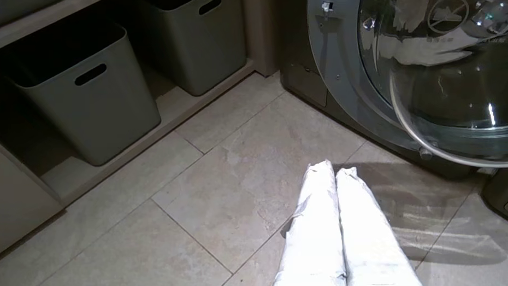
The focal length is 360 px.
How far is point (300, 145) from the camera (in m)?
1.120
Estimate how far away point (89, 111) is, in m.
0.874
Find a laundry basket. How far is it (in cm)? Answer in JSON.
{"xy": [52, 57], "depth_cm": 101.1}
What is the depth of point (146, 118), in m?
1.036
